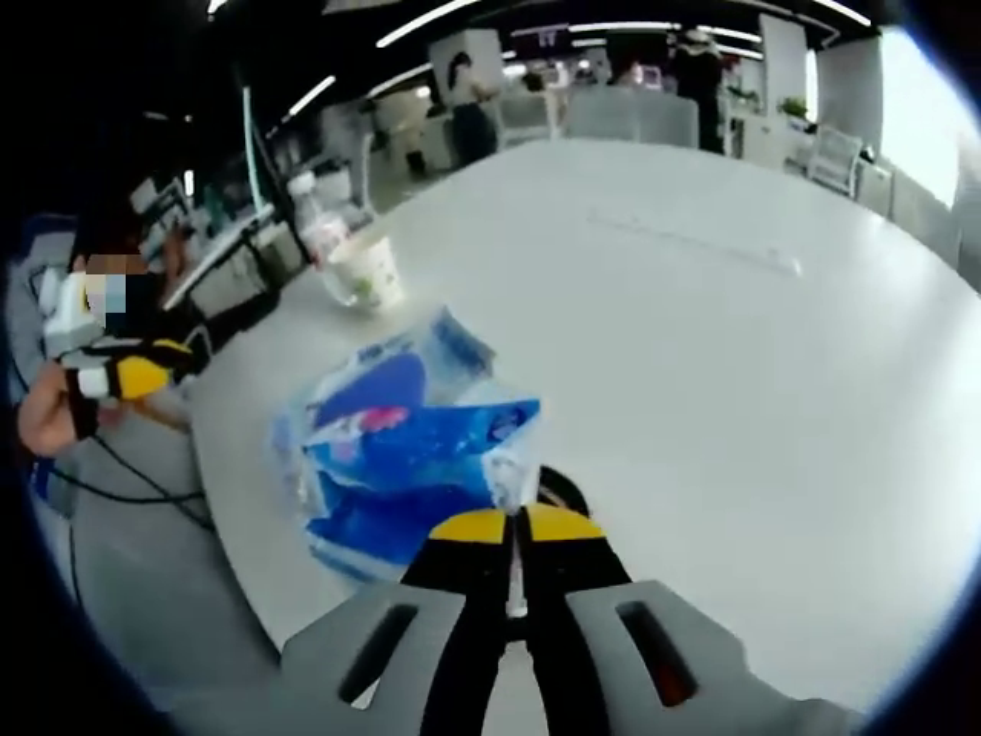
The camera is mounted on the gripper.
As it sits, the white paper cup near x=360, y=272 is 8 cm tall.
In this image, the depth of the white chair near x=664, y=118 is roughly 68 cm.
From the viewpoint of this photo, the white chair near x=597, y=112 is 79 cm away.
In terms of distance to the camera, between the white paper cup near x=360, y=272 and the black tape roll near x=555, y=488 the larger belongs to the white paper cup.
